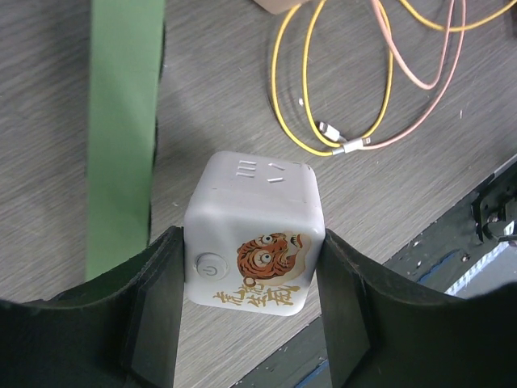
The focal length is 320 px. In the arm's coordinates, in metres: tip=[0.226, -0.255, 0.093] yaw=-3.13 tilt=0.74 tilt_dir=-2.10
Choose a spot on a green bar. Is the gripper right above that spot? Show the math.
Green bar: at (121, 121)
Where the gripper would land: (252, 234)
Gap right in the image ≈ -0.050 m
Gap up in the image ≈ 0.052 m
Image right, in the arm's axes = (cos(yaw), sin(yaw)) = (cos(-3.13), sin(-3.13)) = (-1.000, -0.012)
Image up, in the arm's axes = (-sin(yaw), cos(yaw)) = (0.012, -1.000)
Move = gap right * image right + gap up * image up = -0.050 * (-1.000, -0.012) + 0.052 * (0.012, -1.000) = (0.051, -0.051) m
New position = tip + move = (0.226, -0.255) + (0.051, -0.051) = (0.277, -0.306) m
Distance to move = sqrt(0.051^2 + (-0.051)^2) = 0.072 m
Lined up (within 0.02 m)? 0.072 >= 0.02, so no
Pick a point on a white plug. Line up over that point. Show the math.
White plug: at (255, 210)
Where the gripper would land: (252, 234)
Gap right in the image ≈ -0.008 m
Gap up in the image ≈ 0.020 m
Image right, in the arm's axes = (cos(yaw), sin(yaw)) = (cos(-3.13), sin(-3.13)) = (-1.000, -0.012)
Image up, in the arm's axes = (-sin(yaw), cos(yaw)) = (0.012, -1.000)
Move = gap right * image right + gap up * image up = -0.008 * (-1.000, -0.012) + 0.020 * (0.012, -1.000) = (0.008, -0.020) m
New position = tip + move = (0.226, -0.255) + (0.008, -0.020) = (0.234, -0.275) m
Distance to move = sqrt(0.008^2 + (-0.020)^2) = 0.022 m
Lined up to begin with (within 0.02 m)? 0.022 >= 0.02, so no
